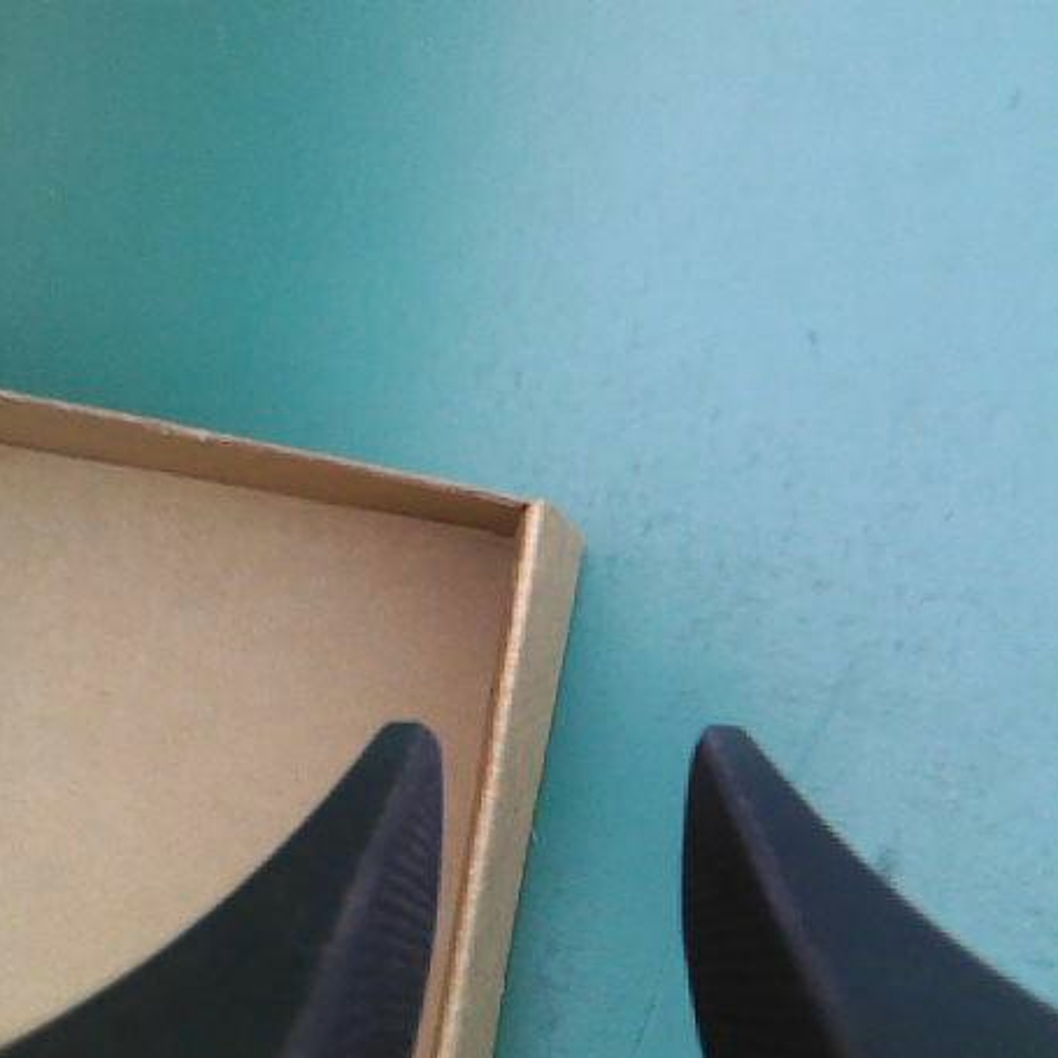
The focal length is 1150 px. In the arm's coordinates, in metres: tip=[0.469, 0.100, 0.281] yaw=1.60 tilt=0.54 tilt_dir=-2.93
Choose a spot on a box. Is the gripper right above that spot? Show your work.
Box: pixel (159, 696)
Where the gripper would land: (626, 737)
Offset right in the picture ~ -0.134 m
Offset up in the picture ~ 0.008 m
Picture right, in the arm's axes = (cos(yaw), sin(yaw)) = (cos(1.60), sin(1.60)) = (-0.029, 1.000)
Picture up, in the arm's axes = (-sin(yaw), cos(yaw)) = (-1.000, -0.029)
Move = offset right * picture right + offset up * picture up = -0.134 * (-0.029, 1.000) + 0.008 * (-1.000, -0.029) = (-0.004, -0.134) m
Goal = tip + move = (0.469, 0.100) + (-0.004, -0.134) = (0.465, -0.034) m
Distance to move = sqrt((-0.004)**2 + (-0.134)**2) = 0.134 m
Lined up (within 0.02 m)? 0.134 >= 0.02, so no
